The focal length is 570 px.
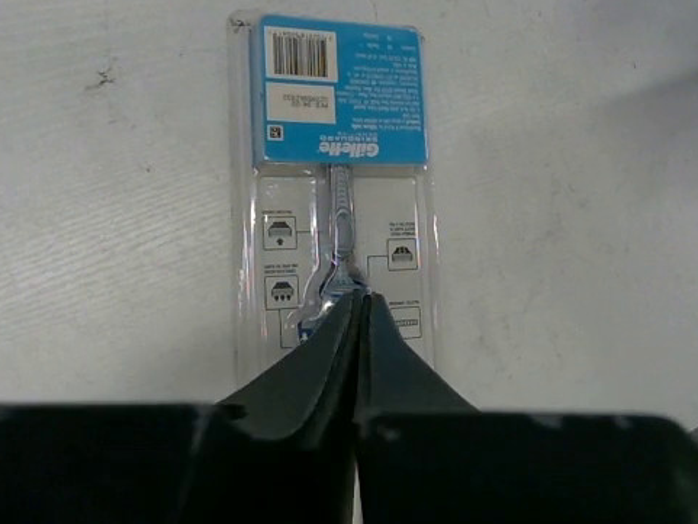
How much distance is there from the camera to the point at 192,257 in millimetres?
267

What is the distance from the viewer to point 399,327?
29.0 cm

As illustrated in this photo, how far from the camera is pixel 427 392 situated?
0.276 ft

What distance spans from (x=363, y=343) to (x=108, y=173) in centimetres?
19.3

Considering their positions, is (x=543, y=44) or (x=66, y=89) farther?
(x=543, y=44)

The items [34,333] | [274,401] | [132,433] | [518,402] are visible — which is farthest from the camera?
[518,402]

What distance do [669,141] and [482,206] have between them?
0.466 ft

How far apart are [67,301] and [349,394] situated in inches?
7.57

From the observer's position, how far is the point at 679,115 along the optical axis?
34.6 cm

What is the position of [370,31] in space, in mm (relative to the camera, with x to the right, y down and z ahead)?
(11, -112, 272)

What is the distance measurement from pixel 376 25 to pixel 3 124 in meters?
0.172

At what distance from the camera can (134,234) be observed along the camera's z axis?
26.1 centimetres

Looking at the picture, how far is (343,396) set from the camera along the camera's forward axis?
9.5cm

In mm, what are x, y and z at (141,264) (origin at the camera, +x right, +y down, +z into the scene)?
(-92, 1, 261)

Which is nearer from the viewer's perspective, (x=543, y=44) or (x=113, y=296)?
(x=113, y=296)

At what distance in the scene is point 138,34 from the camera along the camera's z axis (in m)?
0.266

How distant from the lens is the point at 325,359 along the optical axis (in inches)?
3.89

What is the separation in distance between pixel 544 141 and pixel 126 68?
222mm

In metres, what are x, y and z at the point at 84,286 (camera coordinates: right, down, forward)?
(-0.114, 0.010, 0.255)

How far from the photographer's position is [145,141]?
0.867ft

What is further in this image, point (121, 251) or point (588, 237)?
point (588, 237)

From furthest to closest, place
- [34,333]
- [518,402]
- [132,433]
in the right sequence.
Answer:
[518,402] → [34,333] → [132,433]

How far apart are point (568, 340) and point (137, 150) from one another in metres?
0.245
